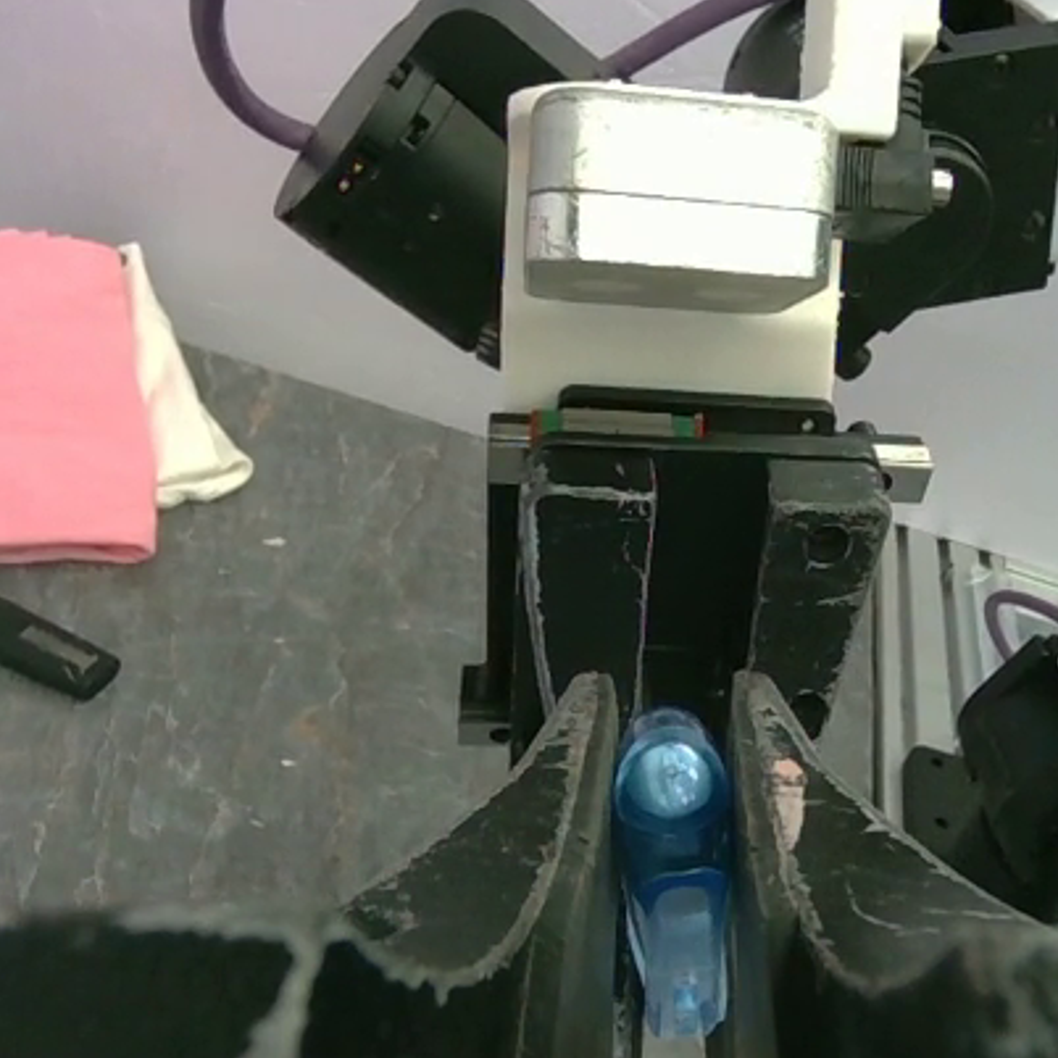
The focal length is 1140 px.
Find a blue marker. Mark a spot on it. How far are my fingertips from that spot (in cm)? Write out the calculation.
Where the fingertips would meet: at (676, 698), depth ≈ 14.9 cm
Blue marker: at (669, 782), depth ≈ 11.8 cm
Forward = object depth − fingertip depth = 11.8 − 14.9 = -3.1 cm
Right of the fingertips ≈ 0.0 cm
Down from the fingertips ≈ 0.5 cm
Total distance = √(forward² + right² + down²) = √((-3.1)² + 0.0² + 0.5²) = 3.1 cm
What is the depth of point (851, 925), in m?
0.072
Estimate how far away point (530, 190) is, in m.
0.152
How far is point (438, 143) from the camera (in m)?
0.230
